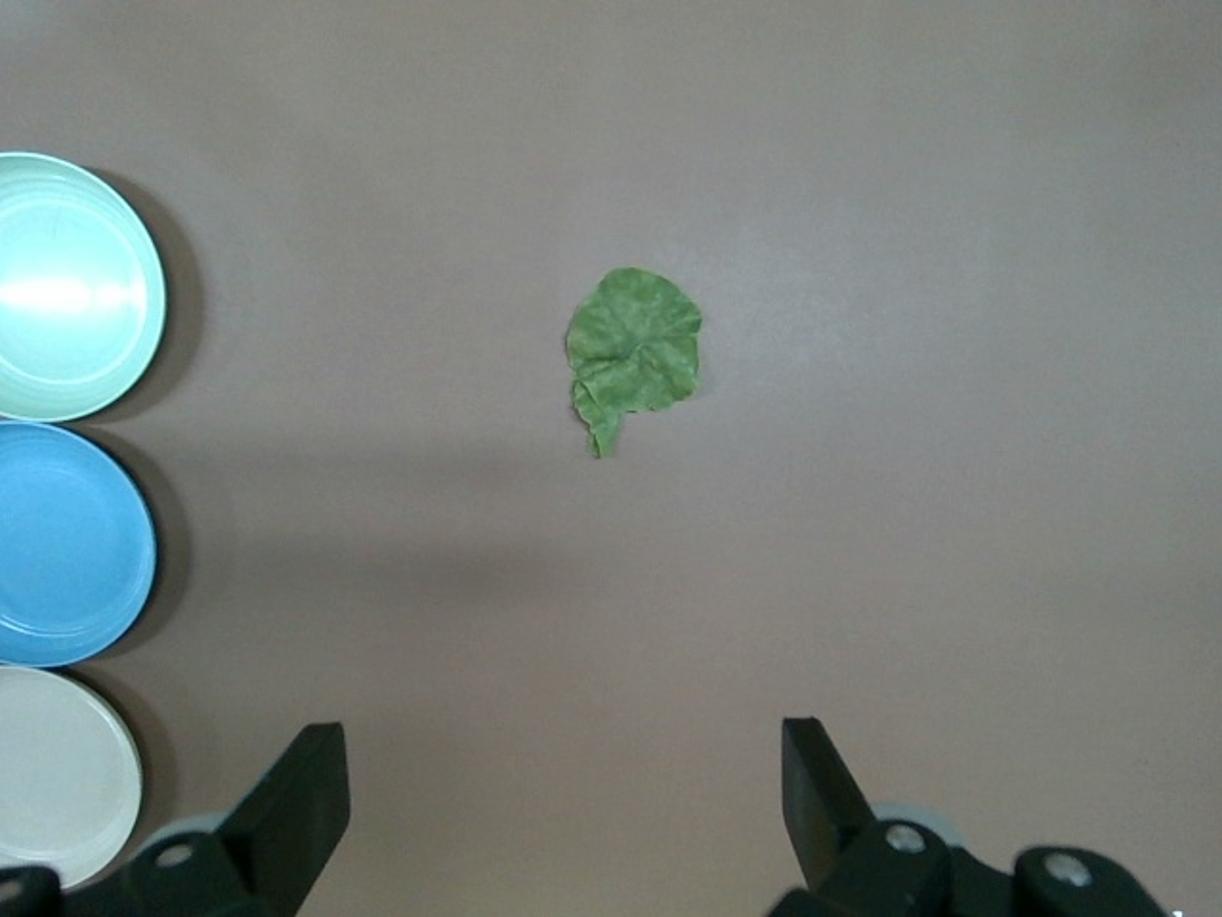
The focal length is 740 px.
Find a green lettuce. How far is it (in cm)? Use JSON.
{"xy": [634, 358], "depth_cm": 58.1}
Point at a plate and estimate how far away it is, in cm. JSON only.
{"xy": [83, 285], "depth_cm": 56.3}
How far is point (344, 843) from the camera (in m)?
0.638
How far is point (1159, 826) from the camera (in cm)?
63.6
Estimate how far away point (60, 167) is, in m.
0.543
